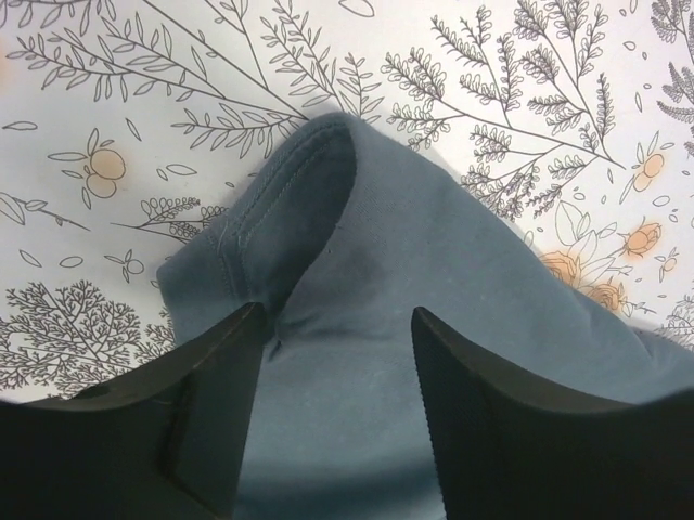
What's the remaining forward stroke to the fabric at x=350, y=233, in m? Use a full sentence.

The approach depth from the fingertips to the fabric at x=350, y=233 is about 0.018 m.

